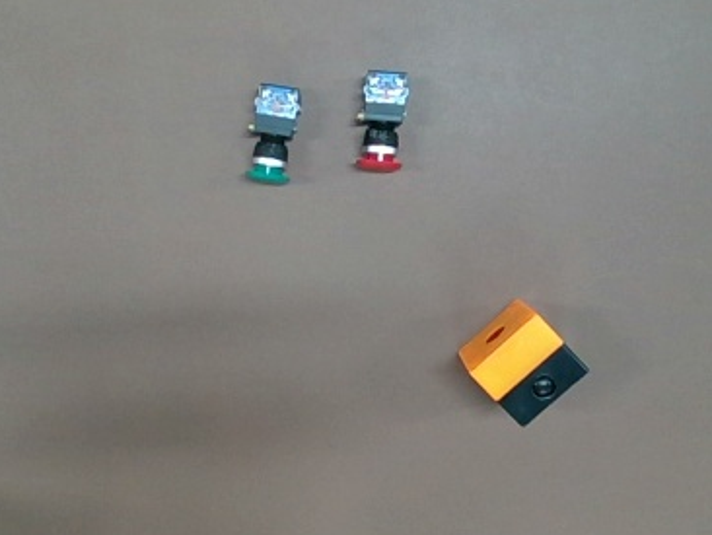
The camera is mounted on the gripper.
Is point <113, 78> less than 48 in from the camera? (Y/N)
Y

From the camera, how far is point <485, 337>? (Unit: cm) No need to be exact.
About 65 cm from the camera.

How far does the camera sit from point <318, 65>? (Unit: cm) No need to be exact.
Its depth is about 65 cm.

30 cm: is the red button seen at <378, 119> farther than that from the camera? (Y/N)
Y

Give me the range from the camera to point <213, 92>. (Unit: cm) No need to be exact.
I'd estimate 65 cm.

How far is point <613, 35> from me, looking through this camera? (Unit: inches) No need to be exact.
It's 26 in away.

